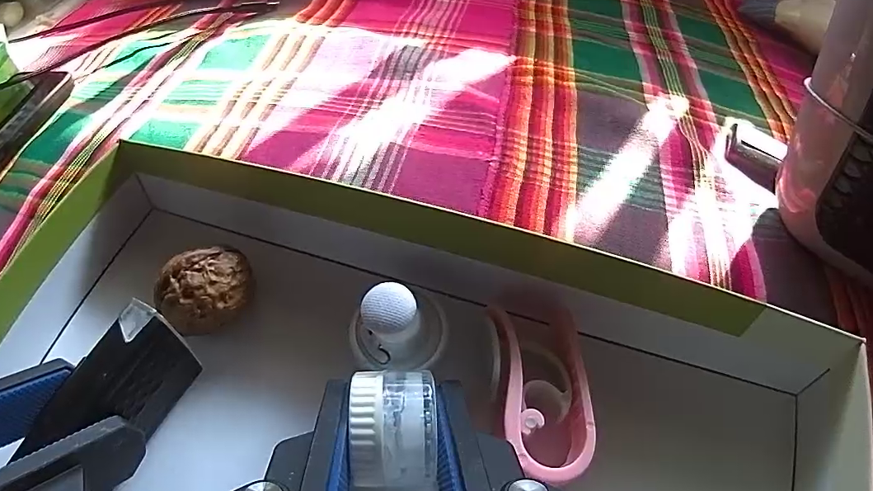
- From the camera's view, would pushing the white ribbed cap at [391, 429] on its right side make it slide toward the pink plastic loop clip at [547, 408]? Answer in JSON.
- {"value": "no"}
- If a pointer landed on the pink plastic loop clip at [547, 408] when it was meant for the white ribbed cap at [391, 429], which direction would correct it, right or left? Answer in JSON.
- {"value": "left"}
